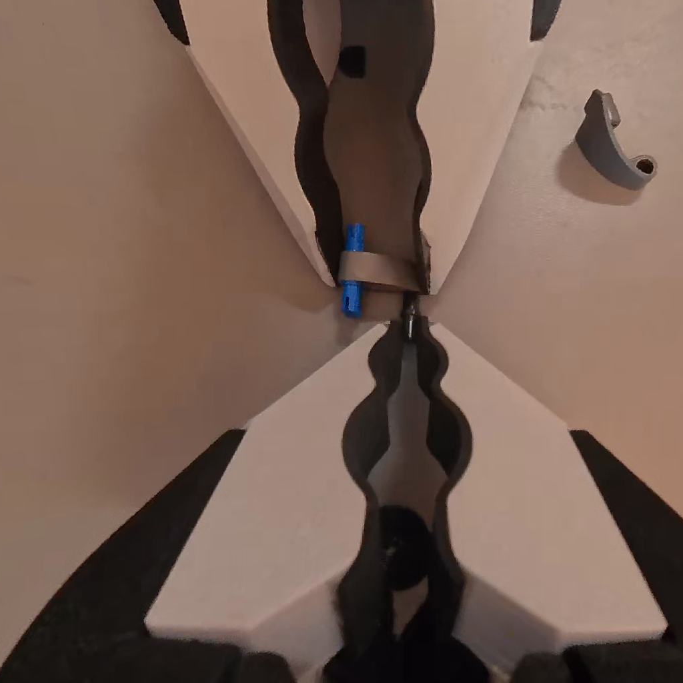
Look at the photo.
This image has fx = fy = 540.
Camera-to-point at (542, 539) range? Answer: In this image, the depth of the point at (542, 539) is roughly 0.070 m.
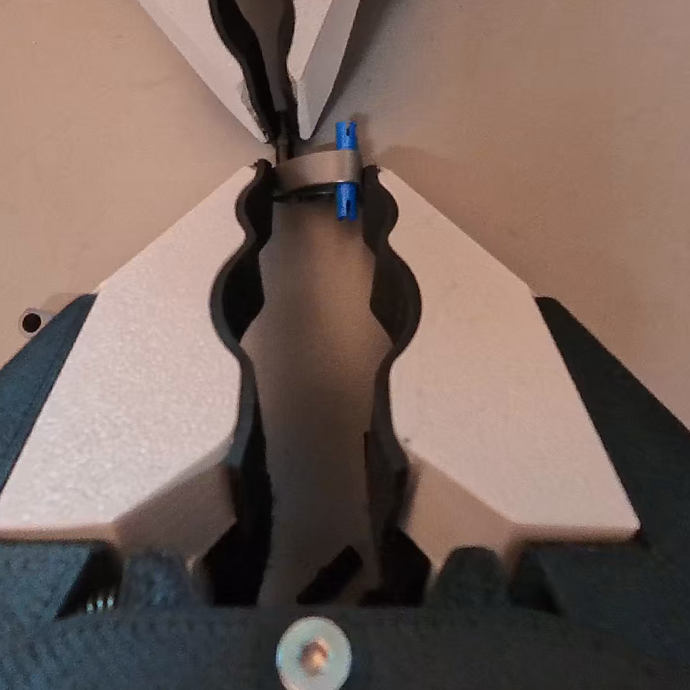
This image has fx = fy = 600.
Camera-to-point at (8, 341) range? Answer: In this image, the depth of the point at (8, 341) is roughly 0.153 m.
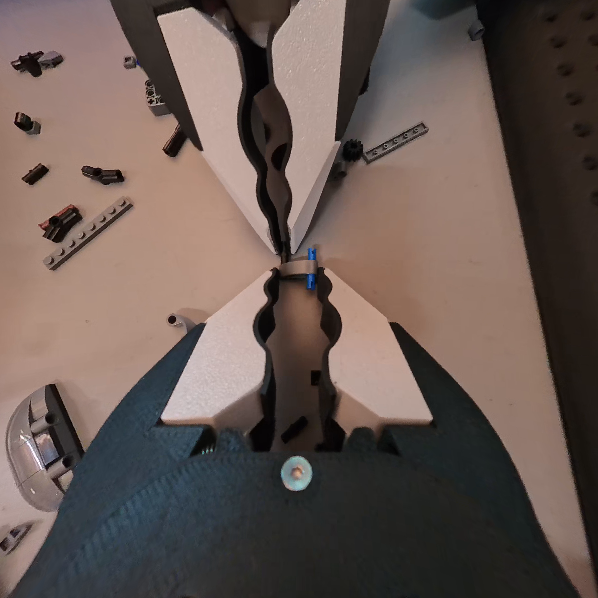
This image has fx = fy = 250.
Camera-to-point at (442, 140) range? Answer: In this image, the depth of the point at (442, 140) is roughly 0.170 m.
